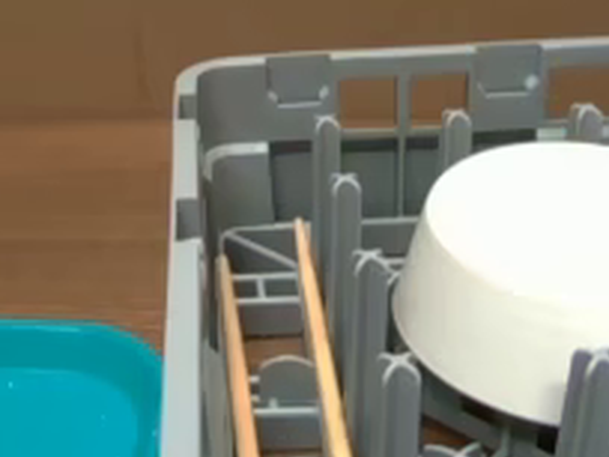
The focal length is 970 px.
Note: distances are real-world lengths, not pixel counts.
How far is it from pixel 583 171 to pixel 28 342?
8.93 inches

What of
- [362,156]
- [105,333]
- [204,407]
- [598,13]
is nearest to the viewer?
[204,407]

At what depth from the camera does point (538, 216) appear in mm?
323

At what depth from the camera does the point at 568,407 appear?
0.909 feet

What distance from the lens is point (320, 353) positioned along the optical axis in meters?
0.365

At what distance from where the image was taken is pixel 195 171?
33.5 centimetres

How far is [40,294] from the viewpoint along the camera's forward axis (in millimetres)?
449

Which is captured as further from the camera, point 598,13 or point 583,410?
point 598,13

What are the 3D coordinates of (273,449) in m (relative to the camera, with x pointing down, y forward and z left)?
(0.078, 0.353, 0.012)

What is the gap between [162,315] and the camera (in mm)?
435

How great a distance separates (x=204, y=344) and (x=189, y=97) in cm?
16.2

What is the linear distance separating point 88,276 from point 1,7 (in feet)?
0.744

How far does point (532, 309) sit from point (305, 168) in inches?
7.06

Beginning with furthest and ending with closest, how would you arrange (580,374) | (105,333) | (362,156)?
(362,156), (105,333), (580,374)

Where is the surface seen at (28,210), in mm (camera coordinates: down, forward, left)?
(-10, 519, 152)

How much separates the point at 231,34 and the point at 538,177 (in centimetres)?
30.0

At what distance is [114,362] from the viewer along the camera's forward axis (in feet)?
1.281

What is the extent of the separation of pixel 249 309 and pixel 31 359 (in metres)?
0.094

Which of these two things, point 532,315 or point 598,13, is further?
point 598,13

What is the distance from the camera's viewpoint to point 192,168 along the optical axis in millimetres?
337

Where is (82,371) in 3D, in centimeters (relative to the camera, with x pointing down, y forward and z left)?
(5.9, 39.5, 9.2)

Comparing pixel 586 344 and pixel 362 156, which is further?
pixel 362 156

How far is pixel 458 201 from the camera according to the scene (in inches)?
13.18
